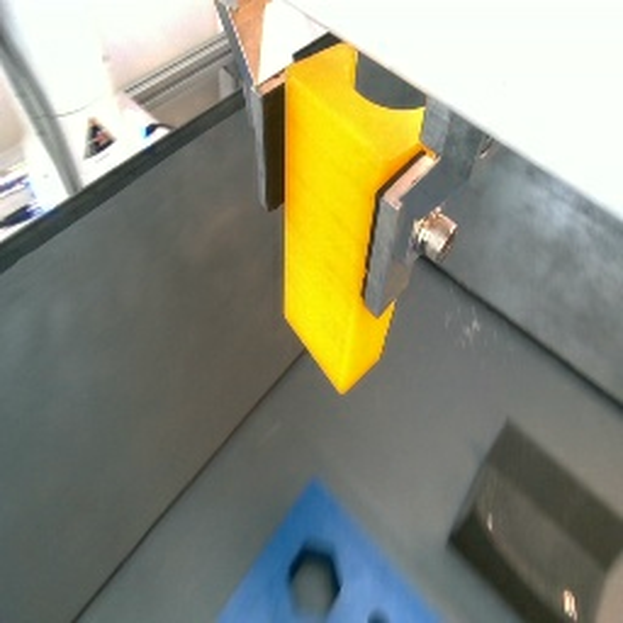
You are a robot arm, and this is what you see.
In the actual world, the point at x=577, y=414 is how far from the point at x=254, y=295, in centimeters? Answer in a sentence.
A string stretched from the point at x=577, y=414 to the point at x=254, y=295 would measure 37.2 cm.

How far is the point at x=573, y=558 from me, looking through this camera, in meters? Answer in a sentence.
The camera is separated from the point at x=573, y=558 by 0.345 m.

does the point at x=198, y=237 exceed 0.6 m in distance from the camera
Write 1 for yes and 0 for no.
0

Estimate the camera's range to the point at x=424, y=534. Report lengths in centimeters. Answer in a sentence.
In camera coordinates, the point at x=424, y=534 has a depth of 36.0 cm.

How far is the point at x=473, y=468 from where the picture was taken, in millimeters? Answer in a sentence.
The distance from the camera to the point at x=473, y=468 is 391 mm.

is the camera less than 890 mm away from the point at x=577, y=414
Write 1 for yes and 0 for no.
1

